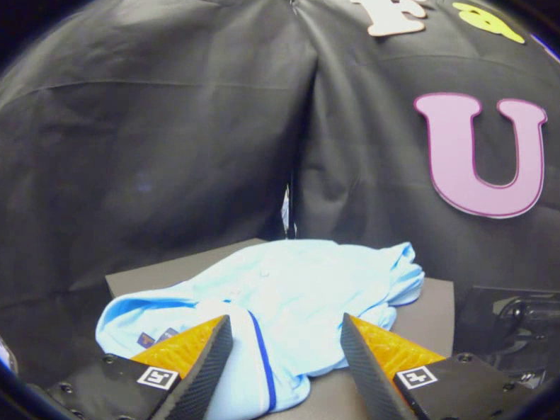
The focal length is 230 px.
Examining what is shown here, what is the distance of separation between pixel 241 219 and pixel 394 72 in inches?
20.78

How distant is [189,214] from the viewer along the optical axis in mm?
411

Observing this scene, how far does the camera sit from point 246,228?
0.507 metres

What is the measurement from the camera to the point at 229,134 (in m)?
0.426

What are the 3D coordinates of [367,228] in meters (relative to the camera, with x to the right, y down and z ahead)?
(0.200, 0.046, 0.501)

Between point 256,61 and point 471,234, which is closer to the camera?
point 471,234

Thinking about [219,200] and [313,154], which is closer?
[219,200]

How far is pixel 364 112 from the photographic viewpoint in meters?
0.454

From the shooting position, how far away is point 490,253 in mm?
309

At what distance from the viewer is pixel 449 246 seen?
37.5cm

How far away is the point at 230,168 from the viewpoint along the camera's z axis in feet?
1.462

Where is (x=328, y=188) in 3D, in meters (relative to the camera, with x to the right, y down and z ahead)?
(0.114, -0.059, 0.537)

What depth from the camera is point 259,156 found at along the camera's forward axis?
1.570 feet

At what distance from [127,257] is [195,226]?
14.9cm

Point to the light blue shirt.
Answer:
(288, 297)

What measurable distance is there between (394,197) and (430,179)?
91 mm

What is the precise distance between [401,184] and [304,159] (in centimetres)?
24.2
